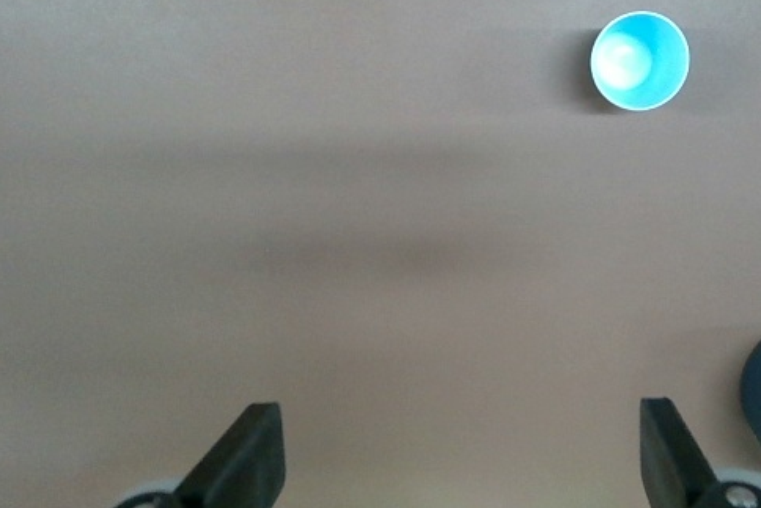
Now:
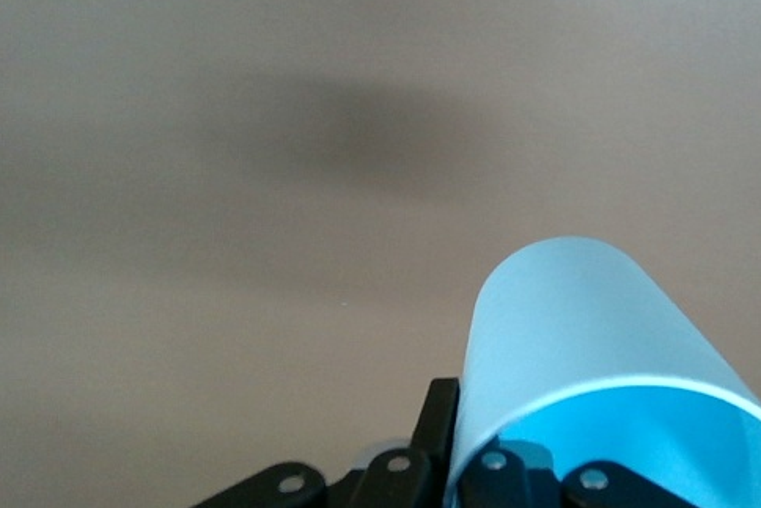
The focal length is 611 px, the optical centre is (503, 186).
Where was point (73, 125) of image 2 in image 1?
[52, 119]
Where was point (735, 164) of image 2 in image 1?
[551, 90]
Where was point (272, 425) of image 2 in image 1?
[215, 379]
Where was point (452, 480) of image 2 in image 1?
on the gripper
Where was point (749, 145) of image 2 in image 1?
[558, 74]
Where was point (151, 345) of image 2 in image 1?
[112, 309]
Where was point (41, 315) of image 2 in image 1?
[22, 291]
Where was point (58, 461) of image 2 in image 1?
[32, 441]
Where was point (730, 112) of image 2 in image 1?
[537, 49]
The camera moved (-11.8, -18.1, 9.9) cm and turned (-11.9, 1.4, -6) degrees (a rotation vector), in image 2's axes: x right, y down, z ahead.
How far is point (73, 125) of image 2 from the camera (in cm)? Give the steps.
In image 1: (52, 119)
Lens distortion: small
With the camera's turn undone = (52, 119) rotated by (11.9, -1.4, 6) degrees = (20, -69)
Parallax in y = -69 - 125 = -194 px
Pixels from centre = -69 - 186 = -255 px
Depth = (focal length · move down - pixels from centre · move ahead) / parallax = (611 · (-18.1) - (-255) · 9.9) / (-194) = (-11059.1 - (-2524.5)) / (-194) = -8534.6 / (-194) = 44.0 cm
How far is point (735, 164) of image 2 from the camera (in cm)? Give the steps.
In image 1: (551, 90)
Lens distortion: small
With the camera's turn undone = (551, 90) rotated by (11.9, -1.4, 6) degrees = (555, -41)
Parallax in y = -41 - 164 = -205 px
Pixels from centre = -41 - 186 = -227 px
Depth = (focal length · move down - pixels from centre · move ahead) / parallax = (611 · (-18.1) - (-227) · 9.9) / (-205) = (-11059.1 - (-2247.3)) / (-205) = -8811.8 / (-205) = 43.0 cm
